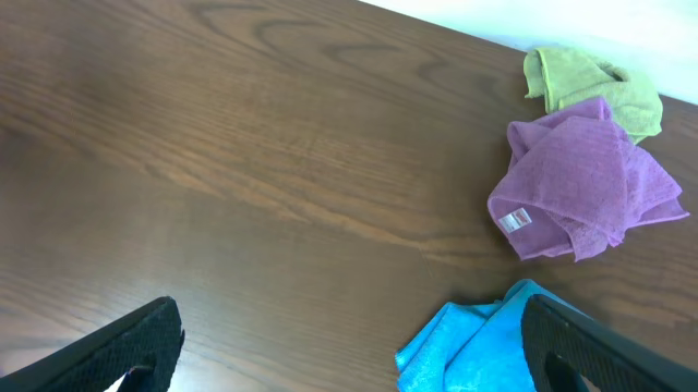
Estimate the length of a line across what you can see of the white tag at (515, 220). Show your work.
Real size: about 3.1 cm
Edges: (503, 227), (527, 214)
Apparent size = sqrt((527 - 503)^2 + (227 - 214)^2) = 27 px
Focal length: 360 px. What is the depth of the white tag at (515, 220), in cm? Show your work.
Depth = focal length * real size / apparent size = 360 * 3.1 / 27 = 41.3 cm
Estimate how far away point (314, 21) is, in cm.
51.1
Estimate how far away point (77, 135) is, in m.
0.42
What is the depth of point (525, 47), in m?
0.54
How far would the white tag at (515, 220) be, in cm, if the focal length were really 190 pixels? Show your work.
Depth = focal length * real size / apparent size = 190 * 3.1 / 27 = 21.8 cm
